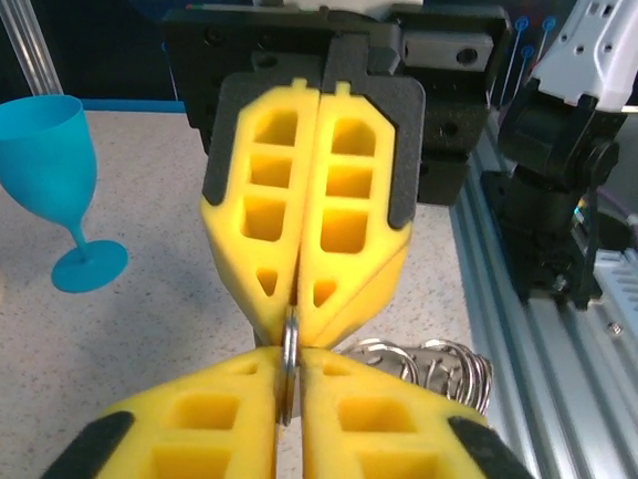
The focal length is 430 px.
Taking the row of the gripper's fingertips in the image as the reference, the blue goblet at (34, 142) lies above it.
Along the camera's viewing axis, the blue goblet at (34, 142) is 31.2 cm out.
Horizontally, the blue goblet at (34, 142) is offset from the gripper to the left.
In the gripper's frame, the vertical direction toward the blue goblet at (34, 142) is down.
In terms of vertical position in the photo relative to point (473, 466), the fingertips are further up.
